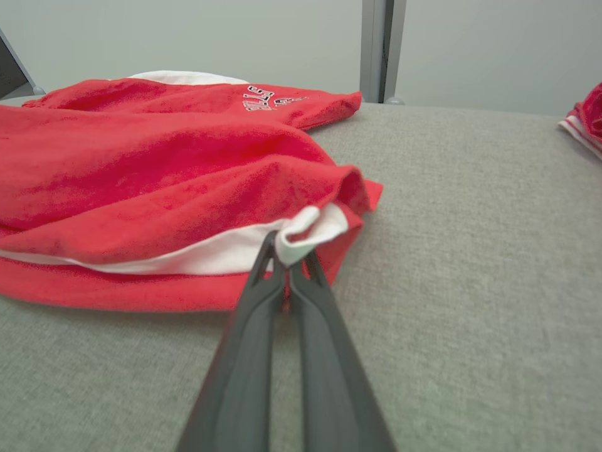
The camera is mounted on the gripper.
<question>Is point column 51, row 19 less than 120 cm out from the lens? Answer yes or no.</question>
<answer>Yes</answer>
